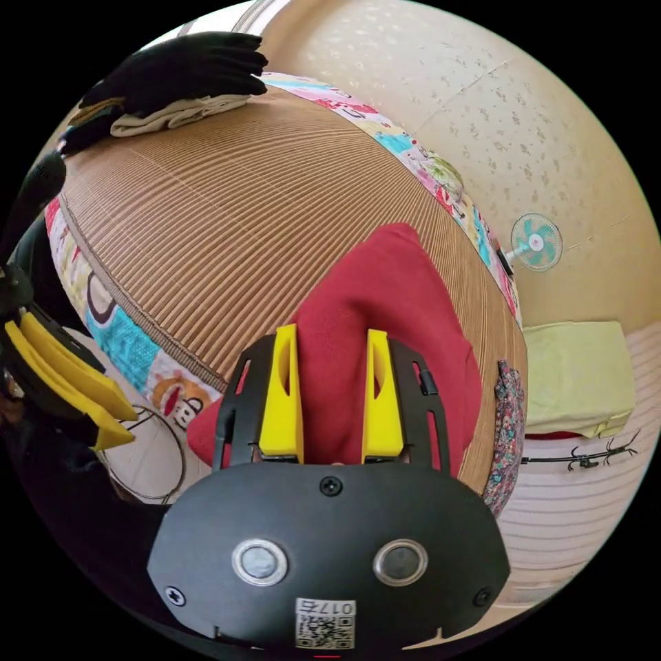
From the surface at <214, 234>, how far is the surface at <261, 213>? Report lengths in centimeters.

6.7

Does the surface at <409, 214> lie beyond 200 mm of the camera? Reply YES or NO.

YES

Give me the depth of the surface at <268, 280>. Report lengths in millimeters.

193

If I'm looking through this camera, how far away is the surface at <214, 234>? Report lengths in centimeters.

16.9

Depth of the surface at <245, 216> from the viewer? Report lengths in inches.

7.5

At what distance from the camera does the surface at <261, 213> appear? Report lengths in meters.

0.203

